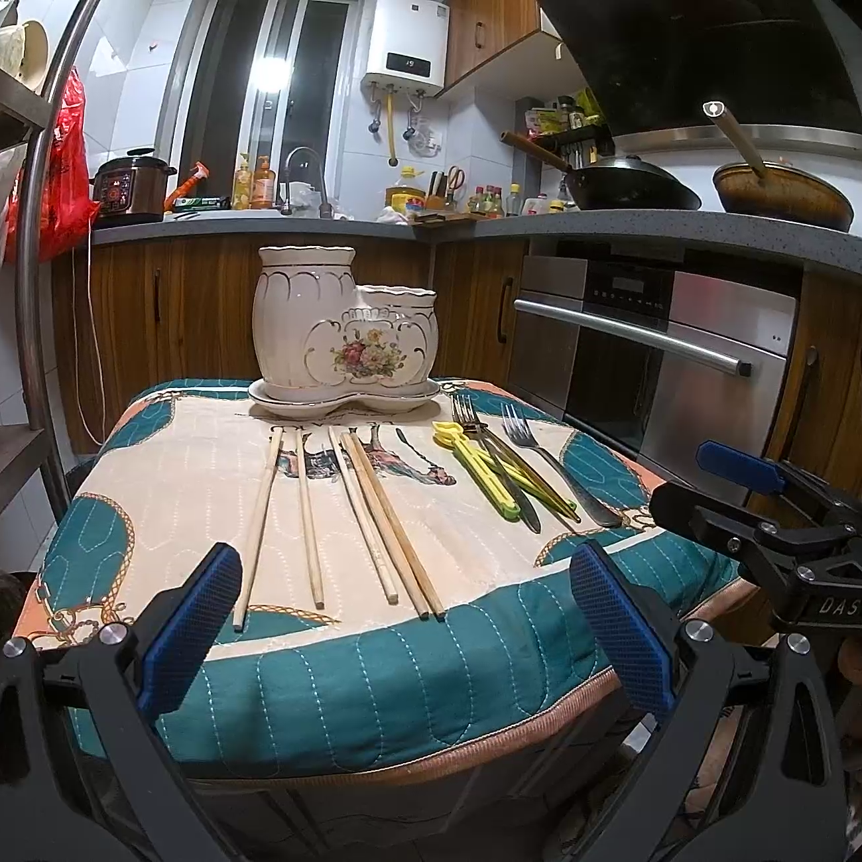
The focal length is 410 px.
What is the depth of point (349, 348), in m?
0.347
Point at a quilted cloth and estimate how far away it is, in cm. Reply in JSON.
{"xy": [381, 670], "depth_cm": 13.3}
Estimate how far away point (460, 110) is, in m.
1.392
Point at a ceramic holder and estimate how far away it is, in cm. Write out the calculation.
Pixel: (345, 335)
Endpoints: (343, 405), (347, 246)
Size in pixels = sqrt((347 - 343)^2 + (405 - 246)^2) = 159 px
Actual size: about 14.0 cm
Distance from the camera = focal length * actual size / size in pixels = 410 * 14.0 / 159 = 36.1 cm
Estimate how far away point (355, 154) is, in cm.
148.3
